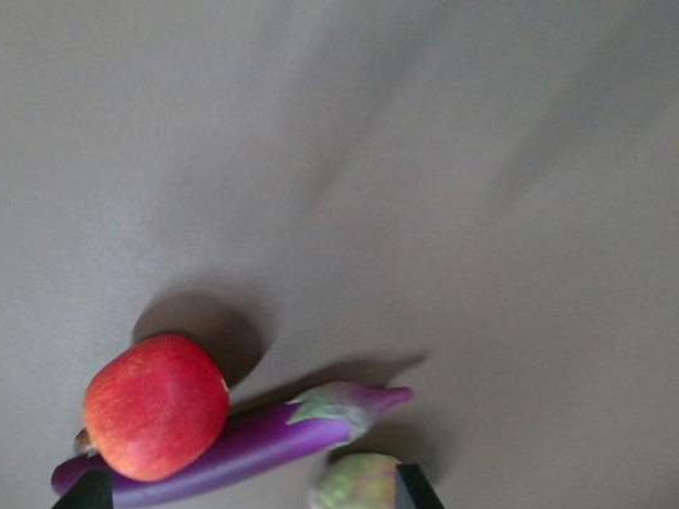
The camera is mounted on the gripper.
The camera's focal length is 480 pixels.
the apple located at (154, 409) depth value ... 22.6 centimeters
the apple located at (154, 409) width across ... 7.0 centimeters
